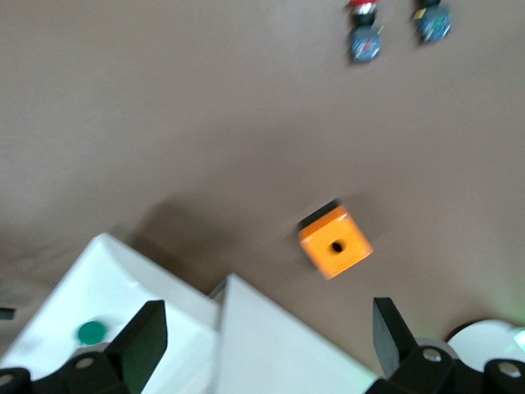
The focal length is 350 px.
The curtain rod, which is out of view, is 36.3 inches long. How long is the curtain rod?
36.3 inches
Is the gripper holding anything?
No, the black gripper fingers don't appear to be holding anything.
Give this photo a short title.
Robot gripper above a cluttered surface
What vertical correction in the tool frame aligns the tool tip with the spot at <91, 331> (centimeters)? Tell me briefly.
Moving 18.5 cm down aligns it.
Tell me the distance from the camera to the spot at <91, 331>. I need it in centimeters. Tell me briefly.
Around 47.3 cm.
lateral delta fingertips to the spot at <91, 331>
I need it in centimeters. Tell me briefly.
26.0 cm left, approximately.
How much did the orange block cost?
I can't tell its price from the photo.
